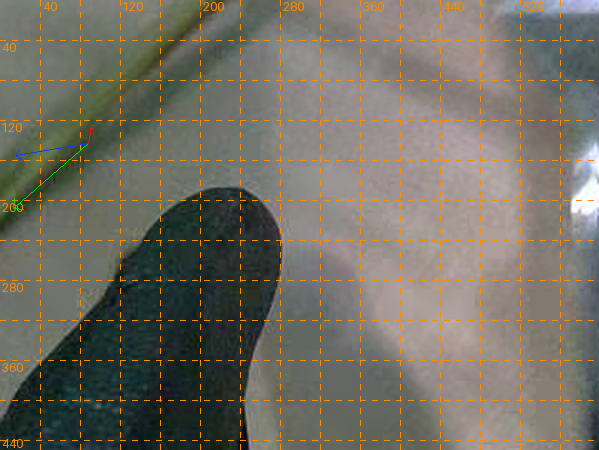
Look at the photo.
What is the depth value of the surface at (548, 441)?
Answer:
11.3 cm
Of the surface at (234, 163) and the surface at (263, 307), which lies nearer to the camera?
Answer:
the surface at (263, 307)
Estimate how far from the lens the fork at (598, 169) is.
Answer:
11.5 cm
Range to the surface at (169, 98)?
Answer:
14.3 cm
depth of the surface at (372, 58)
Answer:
13.3 cm
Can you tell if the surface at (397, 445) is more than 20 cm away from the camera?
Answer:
no
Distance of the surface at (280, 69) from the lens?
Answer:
13.8 cm
